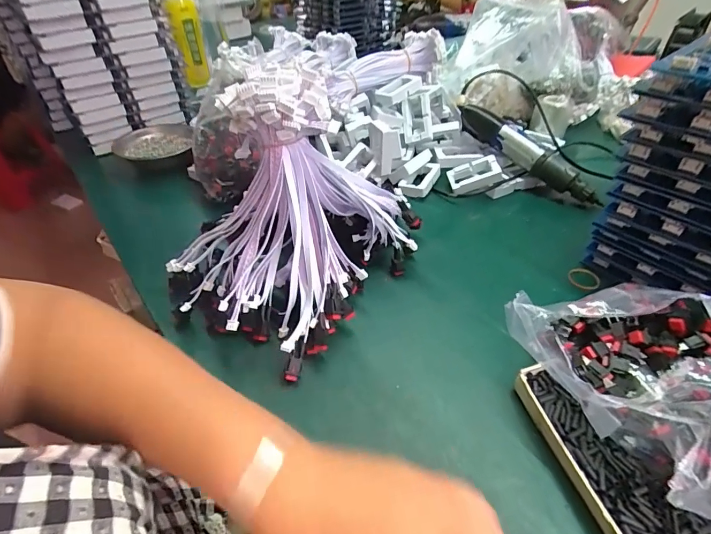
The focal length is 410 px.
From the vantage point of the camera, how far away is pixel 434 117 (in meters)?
0.616

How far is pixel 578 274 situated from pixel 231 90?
1.303ft

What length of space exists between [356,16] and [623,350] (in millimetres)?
908

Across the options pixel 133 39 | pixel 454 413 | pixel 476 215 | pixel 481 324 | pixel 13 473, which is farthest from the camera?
pixel 133 39

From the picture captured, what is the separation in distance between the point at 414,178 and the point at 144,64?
496mm

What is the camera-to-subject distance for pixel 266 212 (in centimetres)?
38.0

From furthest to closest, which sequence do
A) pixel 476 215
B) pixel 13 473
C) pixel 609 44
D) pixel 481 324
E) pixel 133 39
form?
pixel 609 44
pixel 133 39
pixel 476 215
pixel 481 324
pixel 13 473

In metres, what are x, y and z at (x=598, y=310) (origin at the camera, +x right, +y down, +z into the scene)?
(0.181, 0.032, 0.301)

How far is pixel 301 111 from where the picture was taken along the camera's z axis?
0.335m

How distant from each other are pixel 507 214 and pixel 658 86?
0.712ft

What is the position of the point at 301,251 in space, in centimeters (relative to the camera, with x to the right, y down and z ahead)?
(-5.1, -1.5, 38.1)

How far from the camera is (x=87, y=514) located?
0.163 m

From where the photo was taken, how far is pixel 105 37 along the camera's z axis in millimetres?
593

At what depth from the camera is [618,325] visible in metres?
0.345

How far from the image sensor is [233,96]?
0.351 metres

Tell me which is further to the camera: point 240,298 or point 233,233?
point 233,233

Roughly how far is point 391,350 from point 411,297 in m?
0.070

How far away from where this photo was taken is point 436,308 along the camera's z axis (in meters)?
0.415

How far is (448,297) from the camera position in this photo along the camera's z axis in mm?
430

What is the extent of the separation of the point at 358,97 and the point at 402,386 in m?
0.444

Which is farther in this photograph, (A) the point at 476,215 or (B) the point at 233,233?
(A) the point at 476,215

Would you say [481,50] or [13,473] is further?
[481,50]

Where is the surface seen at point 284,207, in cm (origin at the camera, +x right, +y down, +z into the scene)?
(-6.6, -5.5, 37.6)
